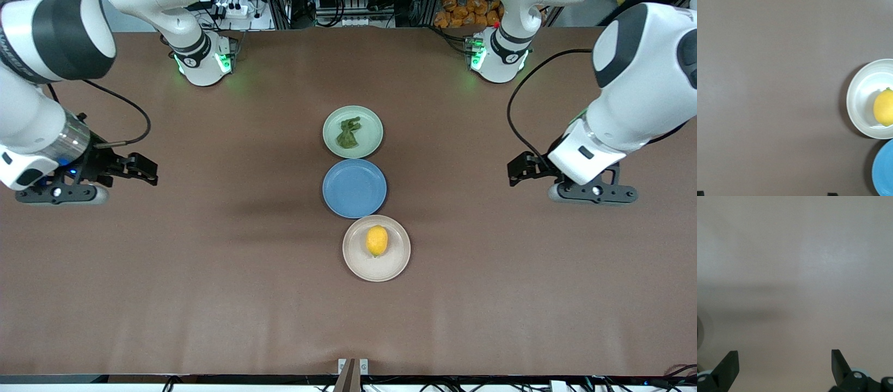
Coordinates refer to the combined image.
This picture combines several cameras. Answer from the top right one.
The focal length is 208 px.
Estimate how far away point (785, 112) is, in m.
0.527
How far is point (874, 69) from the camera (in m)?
0.512
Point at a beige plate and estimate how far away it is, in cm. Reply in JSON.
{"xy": [862, 86], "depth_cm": 52.1}
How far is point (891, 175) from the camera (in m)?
0.552
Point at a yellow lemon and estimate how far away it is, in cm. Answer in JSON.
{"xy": [888, 106], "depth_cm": 47.4}
